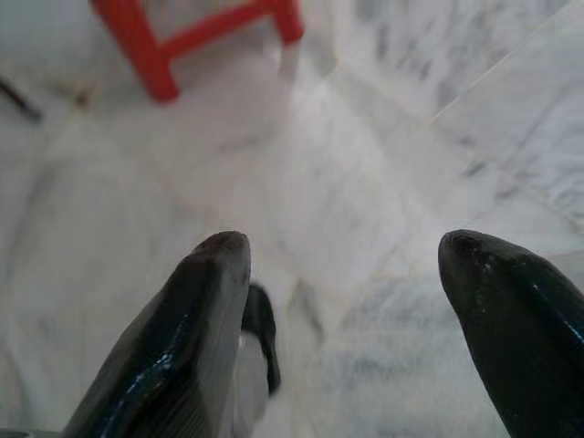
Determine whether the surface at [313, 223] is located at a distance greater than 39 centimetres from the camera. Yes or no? yes
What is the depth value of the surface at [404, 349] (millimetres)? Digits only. 622
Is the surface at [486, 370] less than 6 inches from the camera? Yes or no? yes
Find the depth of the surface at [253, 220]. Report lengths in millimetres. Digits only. 702
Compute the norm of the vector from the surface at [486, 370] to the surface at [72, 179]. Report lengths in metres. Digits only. 0.910
